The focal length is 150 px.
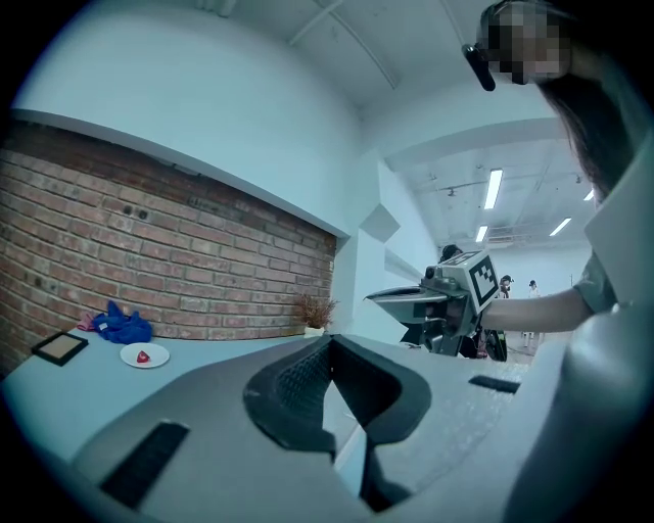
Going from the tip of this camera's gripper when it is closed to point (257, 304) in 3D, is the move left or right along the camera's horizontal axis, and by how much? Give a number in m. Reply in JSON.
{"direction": "left", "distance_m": 0.356}

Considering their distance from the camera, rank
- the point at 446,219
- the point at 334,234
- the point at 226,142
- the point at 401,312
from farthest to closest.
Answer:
the point at 446,219 → the point at 334,234 → the point at 226,142 → the point at 401,312

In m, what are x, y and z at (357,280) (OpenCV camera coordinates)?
(0.184, 0.130, 0.983)

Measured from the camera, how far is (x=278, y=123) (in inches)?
25.78

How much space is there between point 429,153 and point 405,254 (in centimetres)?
123.5

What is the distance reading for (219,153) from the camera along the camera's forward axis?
46.0 centimetres

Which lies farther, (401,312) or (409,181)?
(409,181)

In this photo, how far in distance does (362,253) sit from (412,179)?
7.603 feet

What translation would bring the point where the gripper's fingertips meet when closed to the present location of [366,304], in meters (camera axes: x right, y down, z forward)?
(0.039, 0.002, 0.076)

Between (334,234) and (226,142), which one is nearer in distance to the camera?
(226,142)

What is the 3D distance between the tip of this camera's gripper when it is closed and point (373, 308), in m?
0.083

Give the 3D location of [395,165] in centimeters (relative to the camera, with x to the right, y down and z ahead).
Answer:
(60.2, -84.9, 119.4)

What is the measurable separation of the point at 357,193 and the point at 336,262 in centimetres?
53.8

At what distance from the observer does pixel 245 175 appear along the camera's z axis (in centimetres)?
54.8

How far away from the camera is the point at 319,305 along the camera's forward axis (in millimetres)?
779

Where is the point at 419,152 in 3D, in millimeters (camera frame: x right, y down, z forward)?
(735, -875, 995)

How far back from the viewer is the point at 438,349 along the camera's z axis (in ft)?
0.550

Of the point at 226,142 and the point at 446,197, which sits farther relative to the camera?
the point at 446,197

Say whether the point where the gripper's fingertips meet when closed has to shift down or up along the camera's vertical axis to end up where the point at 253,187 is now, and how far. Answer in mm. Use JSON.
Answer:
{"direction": "up", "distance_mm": 370}

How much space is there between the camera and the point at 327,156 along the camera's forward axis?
0.933 meters

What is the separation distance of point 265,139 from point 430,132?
119.4cm

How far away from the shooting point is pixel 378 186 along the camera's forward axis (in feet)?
3.228

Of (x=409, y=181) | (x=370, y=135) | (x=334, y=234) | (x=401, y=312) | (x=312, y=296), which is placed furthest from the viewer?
(x=409, y=181)

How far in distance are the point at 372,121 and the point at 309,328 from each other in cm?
202.6

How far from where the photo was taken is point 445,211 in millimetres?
2967

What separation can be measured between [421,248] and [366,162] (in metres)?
2.204

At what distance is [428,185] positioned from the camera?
94.63 inches
